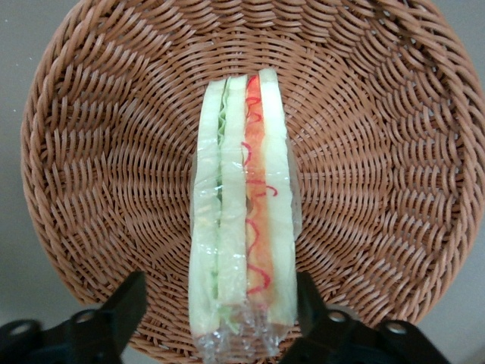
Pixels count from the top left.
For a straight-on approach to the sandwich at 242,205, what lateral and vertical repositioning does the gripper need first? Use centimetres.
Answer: 1.1 cm right, then 4.6 cm up
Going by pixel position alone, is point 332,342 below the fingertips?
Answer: yes
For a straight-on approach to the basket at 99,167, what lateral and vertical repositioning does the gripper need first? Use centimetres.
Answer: 9.9 cm left, then 5.5 cm up
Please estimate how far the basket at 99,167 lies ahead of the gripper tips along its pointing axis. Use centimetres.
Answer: 7.3 cm
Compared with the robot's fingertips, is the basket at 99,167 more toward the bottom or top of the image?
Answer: top
